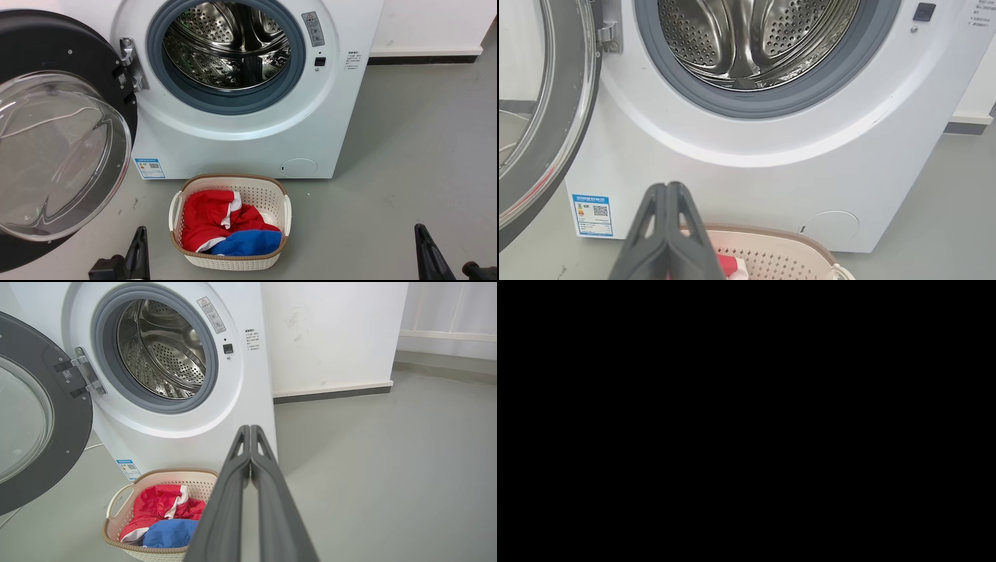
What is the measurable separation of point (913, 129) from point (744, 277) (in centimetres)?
34.9

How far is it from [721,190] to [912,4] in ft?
1.25

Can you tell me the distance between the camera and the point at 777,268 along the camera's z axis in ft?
1.91

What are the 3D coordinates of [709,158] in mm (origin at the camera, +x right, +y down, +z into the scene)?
(-65, 30, 558)

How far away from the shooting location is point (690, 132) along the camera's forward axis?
1.785 feet

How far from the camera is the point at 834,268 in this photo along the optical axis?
1.708 feet

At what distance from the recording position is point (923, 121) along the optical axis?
562 mm

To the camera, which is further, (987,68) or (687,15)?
(987,68)

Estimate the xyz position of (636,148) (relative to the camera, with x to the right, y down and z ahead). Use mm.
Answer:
(-182, 13, 528)

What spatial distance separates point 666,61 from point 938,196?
2.783ft

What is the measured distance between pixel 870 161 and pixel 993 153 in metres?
0.89

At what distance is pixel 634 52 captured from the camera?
0.47m

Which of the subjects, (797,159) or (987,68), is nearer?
(797,159)

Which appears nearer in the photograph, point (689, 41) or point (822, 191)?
point (822, 191)

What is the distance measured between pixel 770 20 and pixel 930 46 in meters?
0.42

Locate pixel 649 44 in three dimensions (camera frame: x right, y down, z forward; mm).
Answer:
(-139, -135, 467)

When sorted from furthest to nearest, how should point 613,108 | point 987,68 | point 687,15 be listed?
point 987,68
point 687,15
point 613,108

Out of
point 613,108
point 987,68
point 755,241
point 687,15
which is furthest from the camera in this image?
point 987,68

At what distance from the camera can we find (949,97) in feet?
1.79

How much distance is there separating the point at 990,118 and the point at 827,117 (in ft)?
3.41

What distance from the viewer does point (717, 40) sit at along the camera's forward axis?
833 mm

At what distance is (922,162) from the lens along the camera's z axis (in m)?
0.61

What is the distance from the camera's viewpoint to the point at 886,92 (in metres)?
0.55
